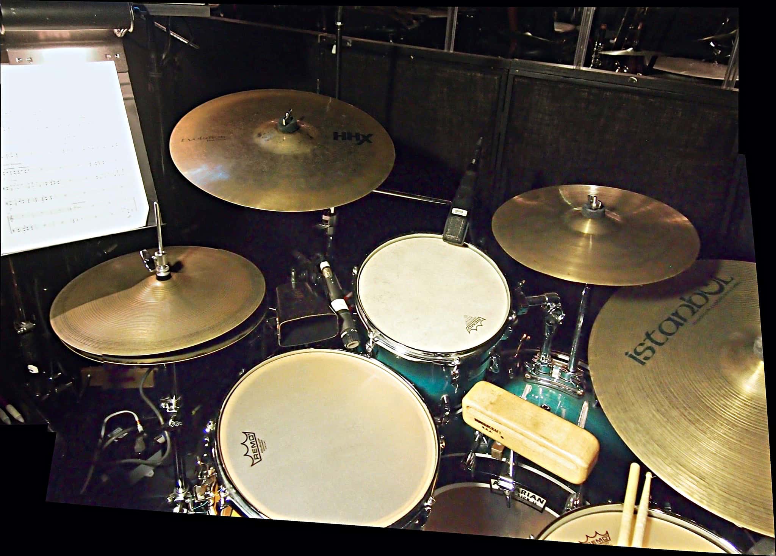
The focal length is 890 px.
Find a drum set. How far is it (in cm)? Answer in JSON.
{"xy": [447, 351], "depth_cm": 151.5}
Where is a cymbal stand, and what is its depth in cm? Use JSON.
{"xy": [171, 371], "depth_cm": 161.8}
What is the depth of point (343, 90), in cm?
168.2
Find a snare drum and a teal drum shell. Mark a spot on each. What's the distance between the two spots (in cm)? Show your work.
Snare drum: at (327, 442), depth ≈ 144.2 cm
Teal drum shell: at (434, 314), depth ≈ 157.8 cm
Difference in the image plane ≈ 27.1 cm
Depth difference = 157.8 - 144.2 = 13.6 cm
Total distance = √(difference in the image plane² + depth difference²) = √(27.1² + 13.6²) = 30.3 cm
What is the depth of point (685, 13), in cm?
151.3
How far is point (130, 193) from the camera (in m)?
1.569
